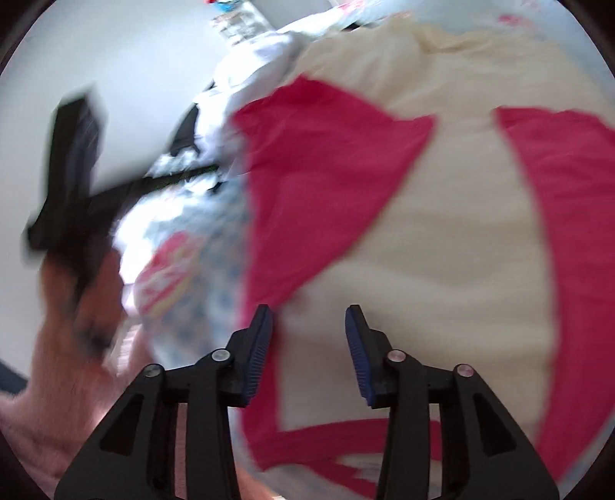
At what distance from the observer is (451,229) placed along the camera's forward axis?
15.2 centimetres

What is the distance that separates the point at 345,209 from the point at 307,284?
7.0 cm

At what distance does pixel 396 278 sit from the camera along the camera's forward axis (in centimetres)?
16.1

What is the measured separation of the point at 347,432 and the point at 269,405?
0.201 ft

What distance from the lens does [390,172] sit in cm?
19.1

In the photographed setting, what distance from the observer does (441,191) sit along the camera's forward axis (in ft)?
0.539

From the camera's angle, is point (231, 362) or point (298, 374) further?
point (298, 374)

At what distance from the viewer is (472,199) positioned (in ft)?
0.486

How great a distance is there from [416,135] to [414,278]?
0.475 ft

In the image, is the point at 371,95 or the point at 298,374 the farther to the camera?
the point at 371,95

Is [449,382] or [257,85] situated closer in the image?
[449,382]

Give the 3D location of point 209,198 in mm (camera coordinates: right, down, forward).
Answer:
(-156, -85, 355)

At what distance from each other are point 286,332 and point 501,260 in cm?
16.7

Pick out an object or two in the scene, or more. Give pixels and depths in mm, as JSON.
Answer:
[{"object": "cream garment", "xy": [442, 239], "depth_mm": 153}]

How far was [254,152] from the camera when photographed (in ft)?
0.813

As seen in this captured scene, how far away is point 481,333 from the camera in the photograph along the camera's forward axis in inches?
4.46

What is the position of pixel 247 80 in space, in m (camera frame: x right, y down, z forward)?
(-0.093, -0.272, 0.296)

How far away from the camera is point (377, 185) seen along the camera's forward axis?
19.2cm
